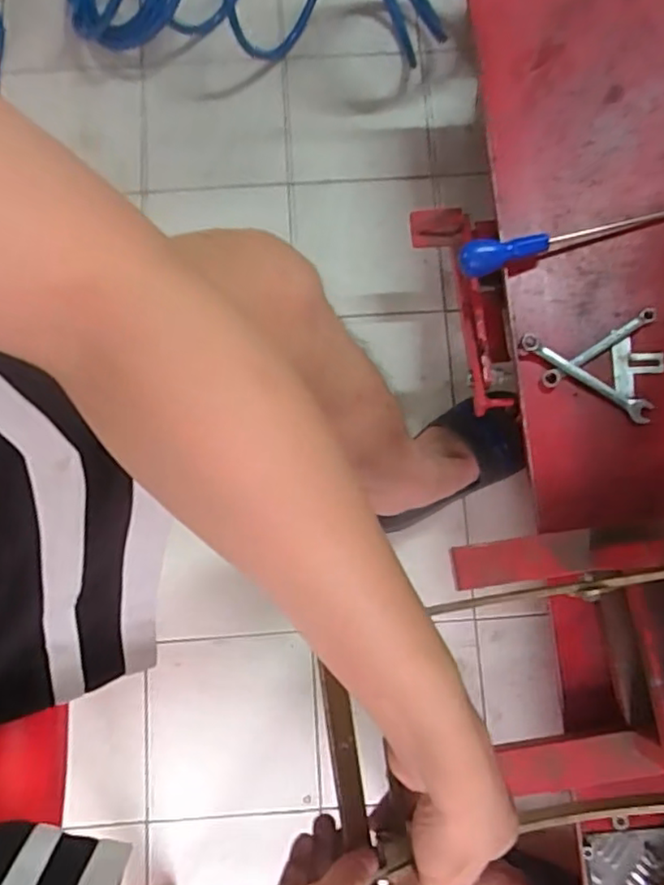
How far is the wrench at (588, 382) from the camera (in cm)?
63.0
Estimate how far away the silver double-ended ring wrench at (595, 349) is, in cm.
63.9
